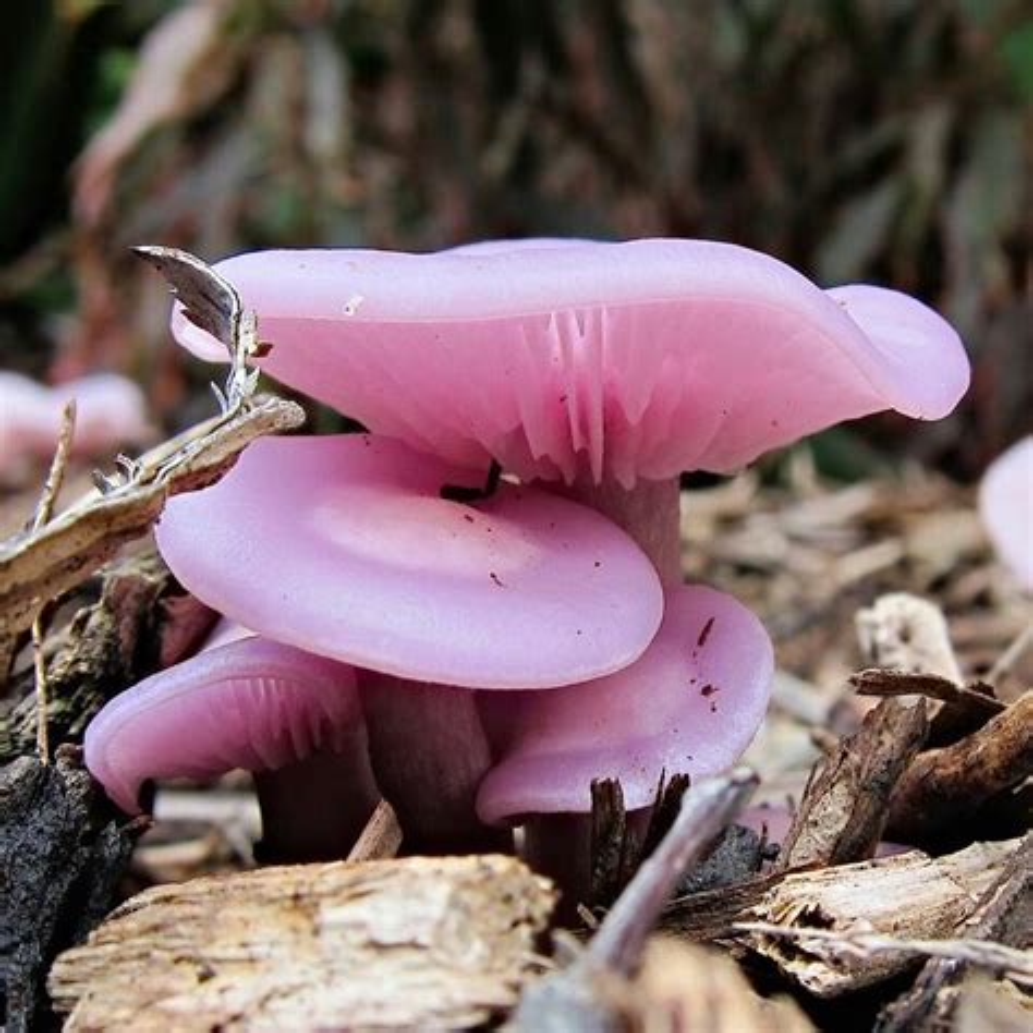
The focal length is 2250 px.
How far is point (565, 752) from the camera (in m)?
0.23
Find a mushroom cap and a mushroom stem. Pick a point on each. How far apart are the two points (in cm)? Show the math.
Mushroom cap: pixel (593, 351), depth ≈ 21.7 cm
Mushroom stem: pixel (430, 763), depth ≈ 23.2 cm
Gap in the image plane ≈ 4.4 cm
Depth gap = 23.2 − 21.7 = 1.5 cm
Straight-line distance = √(gap in the image plane² + depth gap²) = √(4.4² + 1.5²) = 4.6 cm
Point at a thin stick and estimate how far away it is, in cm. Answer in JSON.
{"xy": [42, 521], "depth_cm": 21.7}
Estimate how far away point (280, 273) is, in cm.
20.7
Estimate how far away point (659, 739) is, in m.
0.22
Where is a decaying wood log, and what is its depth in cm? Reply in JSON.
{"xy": [870, 912], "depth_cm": 21.8}
